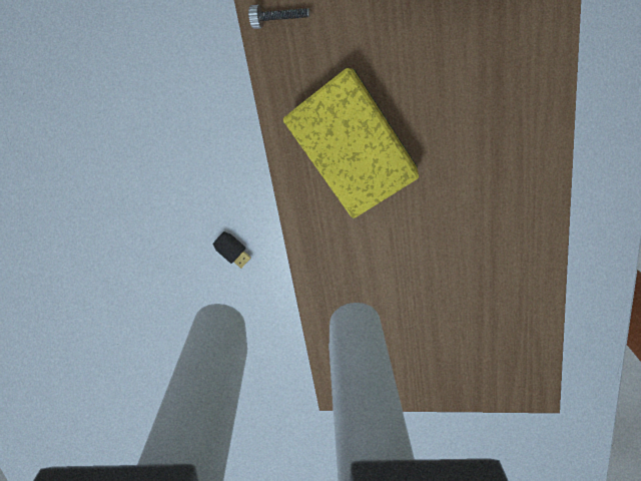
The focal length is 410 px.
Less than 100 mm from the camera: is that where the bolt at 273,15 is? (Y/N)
N.

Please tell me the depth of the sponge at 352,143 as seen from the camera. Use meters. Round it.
It's about 0.28 m away.

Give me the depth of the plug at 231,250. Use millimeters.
Close to 351 mm.

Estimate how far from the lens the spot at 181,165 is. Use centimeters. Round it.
I'd say 34 cm.

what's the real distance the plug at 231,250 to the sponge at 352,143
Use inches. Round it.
Straight line: 6 in.

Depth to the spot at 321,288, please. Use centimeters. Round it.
Estimated at 36 cm.

